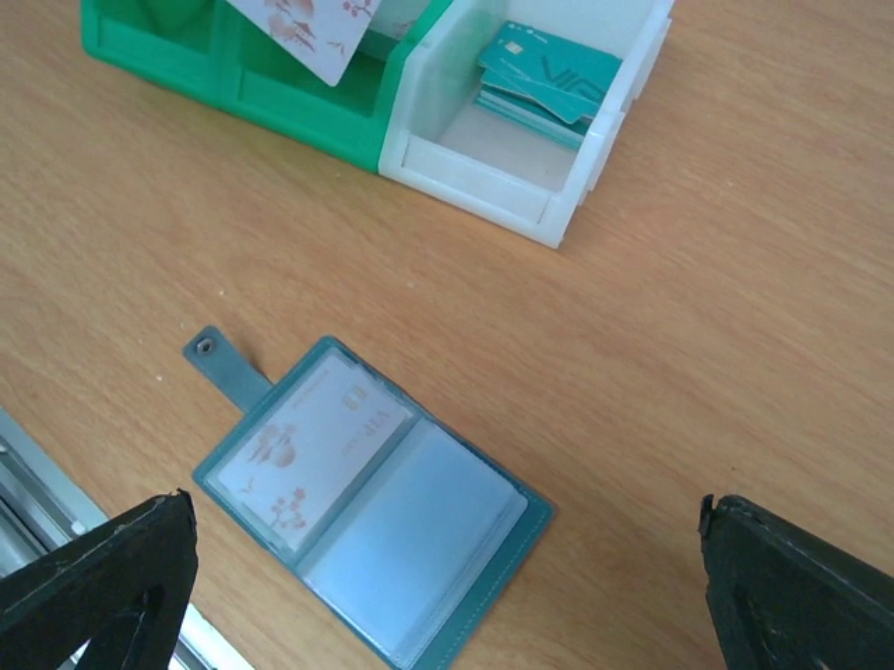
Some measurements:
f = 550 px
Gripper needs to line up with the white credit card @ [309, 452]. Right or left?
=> Left
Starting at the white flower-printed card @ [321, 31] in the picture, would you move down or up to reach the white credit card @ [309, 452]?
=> Down
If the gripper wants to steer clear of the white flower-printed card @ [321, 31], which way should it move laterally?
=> Right
